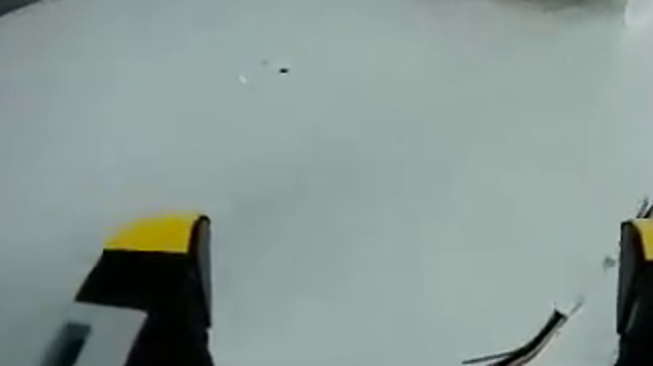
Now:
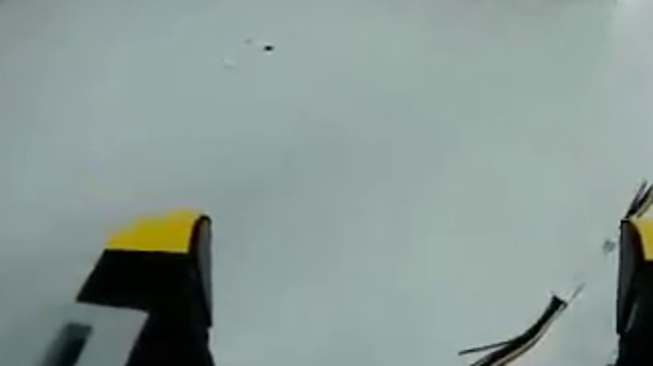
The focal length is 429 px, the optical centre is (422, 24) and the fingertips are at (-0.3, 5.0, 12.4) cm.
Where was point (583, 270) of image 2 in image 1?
[584, 288]
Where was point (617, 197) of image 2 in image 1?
[620, 214]
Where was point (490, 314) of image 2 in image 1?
[492, 326]
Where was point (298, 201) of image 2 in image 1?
[305, 216]
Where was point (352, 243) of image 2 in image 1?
[359, 258]
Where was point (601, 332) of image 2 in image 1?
[601, 341]
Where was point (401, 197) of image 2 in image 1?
[408, 215]
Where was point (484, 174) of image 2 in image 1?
[490, 194]
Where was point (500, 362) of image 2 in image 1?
out of view
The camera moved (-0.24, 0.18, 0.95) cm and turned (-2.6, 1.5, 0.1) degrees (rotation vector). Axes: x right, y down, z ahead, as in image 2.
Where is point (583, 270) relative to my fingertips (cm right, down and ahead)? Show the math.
In image 1: (584, 288)
Lens distortion: too large to triangulate
Depth by eye: about 22.0 cm
Right of the camera: about 10.0 cm
Down from the camera: about 15.3 cm
Offset = (right, down, depth) - fingertips = (10.0, 15.3, 22.0) - (-0.3, 5.0, 12.4) = (10.3, 10.3, 9.6) cm
Between the fingers? no
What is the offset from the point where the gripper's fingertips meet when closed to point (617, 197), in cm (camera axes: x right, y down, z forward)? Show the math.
In image 1: (620, 214)
Lens distortion: too large to triangulate
Depth by eye: about 27.7 cm
Right of the camera: about 14.6 cm
Down from the camera: about 12.9 cm
Offset = (right, down, depth) - fingertips = (14.6, 12.9, 27.7) - (-0.3, 5.0, 12.4) = (14.9, 7.9, 15.3) cm
Between the fingers? no
